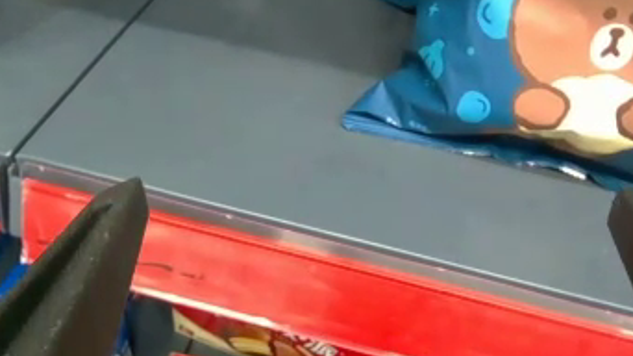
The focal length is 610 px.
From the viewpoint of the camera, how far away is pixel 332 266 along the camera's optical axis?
253 millimetres

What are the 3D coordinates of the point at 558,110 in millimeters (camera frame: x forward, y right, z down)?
(250, 100, -28)

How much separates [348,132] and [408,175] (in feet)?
0.123

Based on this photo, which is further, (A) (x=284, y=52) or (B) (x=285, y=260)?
(A) (x=284, y=52)

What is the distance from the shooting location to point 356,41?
35.2 centimetres

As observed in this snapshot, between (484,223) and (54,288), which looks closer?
(54,288)

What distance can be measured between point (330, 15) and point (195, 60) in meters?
0.091

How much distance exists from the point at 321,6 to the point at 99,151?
6.62 inches

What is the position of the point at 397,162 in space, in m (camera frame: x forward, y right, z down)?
(0.285, 0.038, -0.007)

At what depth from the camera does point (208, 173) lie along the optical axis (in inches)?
10.65

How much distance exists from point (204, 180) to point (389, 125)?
0.092 m

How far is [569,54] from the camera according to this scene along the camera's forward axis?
0.243 m

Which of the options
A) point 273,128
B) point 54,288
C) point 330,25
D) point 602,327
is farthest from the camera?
point 330,25

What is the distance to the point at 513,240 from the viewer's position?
26.0 centimetres

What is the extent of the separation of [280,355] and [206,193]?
0.371 meters

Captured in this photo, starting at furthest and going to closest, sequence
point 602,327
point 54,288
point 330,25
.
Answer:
point 330,25, point 602,327, point 54,288

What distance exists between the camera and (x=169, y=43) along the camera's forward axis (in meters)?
0.335

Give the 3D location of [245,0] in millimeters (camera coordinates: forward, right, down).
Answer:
(372, -42, -105)

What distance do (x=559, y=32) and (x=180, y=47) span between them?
0.193 meters

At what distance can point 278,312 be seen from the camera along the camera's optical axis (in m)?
0.263

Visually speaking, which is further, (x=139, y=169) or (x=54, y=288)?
(x=139, y=169)

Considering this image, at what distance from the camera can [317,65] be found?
0.332 m

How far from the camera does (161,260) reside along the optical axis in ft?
0.876
